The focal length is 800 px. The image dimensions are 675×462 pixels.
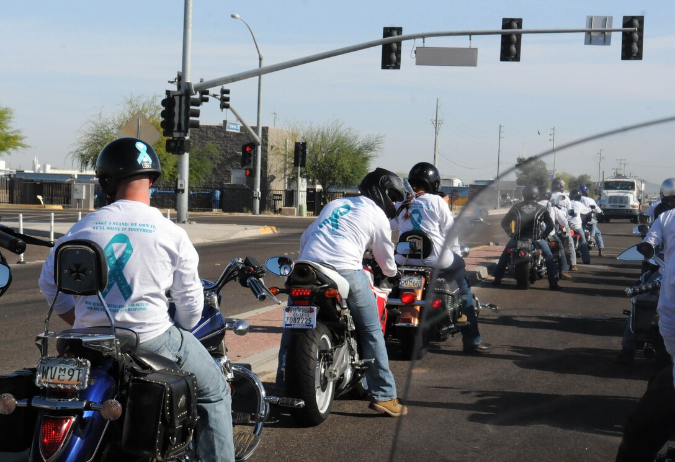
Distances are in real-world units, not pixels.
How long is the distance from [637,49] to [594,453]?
68.1 ft

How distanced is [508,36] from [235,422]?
1909 cm

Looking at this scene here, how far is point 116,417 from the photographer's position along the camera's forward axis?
275 centimetres

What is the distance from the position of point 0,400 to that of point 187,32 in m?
23.2

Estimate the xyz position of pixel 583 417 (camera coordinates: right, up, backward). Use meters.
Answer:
(0.57, -0.43, -1.85)

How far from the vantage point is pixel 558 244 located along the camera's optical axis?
2410 mm

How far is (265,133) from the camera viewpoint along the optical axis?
57.0 meters

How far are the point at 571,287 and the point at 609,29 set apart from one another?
19.6 metres

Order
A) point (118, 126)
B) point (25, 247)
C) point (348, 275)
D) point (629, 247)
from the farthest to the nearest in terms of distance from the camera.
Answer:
point (118, 126), point (348, 275), point (25, 247), point (629, 247)

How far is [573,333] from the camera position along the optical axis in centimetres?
200

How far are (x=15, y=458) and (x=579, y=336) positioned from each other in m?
3.63

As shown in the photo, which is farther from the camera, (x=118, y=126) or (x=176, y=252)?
(x=118, y=126)

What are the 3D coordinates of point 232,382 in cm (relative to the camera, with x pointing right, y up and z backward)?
(-63, -92, -485)

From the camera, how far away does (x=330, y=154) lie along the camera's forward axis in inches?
2248

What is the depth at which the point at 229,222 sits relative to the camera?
3588 centimetres

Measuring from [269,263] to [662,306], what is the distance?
2.73 metres

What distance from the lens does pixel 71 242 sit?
2916mm

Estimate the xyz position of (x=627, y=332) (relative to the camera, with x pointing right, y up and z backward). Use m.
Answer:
(0.75, -0.26, -2.09)

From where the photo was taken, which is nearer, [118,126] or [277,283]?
[277,283]

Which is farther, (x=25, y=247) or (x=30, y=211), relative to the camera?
(x=30, y=211)

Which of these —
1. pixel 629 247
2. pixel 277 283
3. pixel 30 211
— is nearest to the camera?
pixel 629 247

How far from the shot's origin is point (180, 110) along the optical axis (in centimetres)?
2331

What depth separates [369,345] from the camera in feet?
17.8
